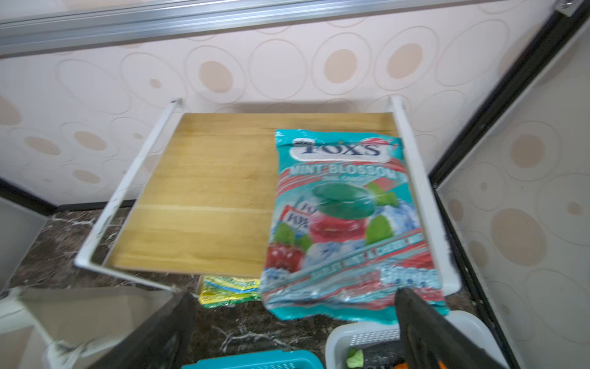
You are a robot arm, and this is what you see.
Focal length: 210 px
how far point <224, 129> from the teal candy packet at <344, 217>
No need to be exact.
Answer: 0.20 meters
how far is it point <506, 106> to point <456, 305>
No need to be exact.
Answer: 0.39 meters
Between point <489, 312> and point <466, 327>, how far is it? No need to be exact.
Answer: 0.20 meters
What's the additional depth of point <91, 346> compared with the teal candy packet at <344, 217>? No need to be exact.
Answer: 0.08 meters
Give me the direct distance from point <91, 346> to point <160, 26>. No need to be exact.
Answer: 0.38 meters
Hey, which is nearer the camera, point <224, 129> or point <456, 305>?
Answer: point <224, 129>
What distance separates point <466, 327> from the camera? No need to be exact.
Answer: 0.34 meters
Estimate how far from the lens point <489, 312> is. No need to be exact.
Answer: 0.46 meters
